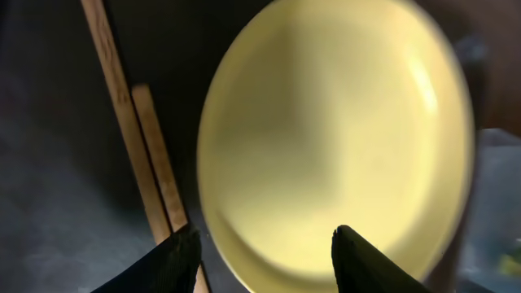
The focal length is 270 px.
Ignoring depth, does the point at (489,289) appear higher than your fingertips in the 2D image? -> no
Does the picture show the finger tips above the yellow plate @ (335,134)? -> no
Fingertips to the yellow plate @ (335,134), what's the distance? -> roughly 8.5 cm
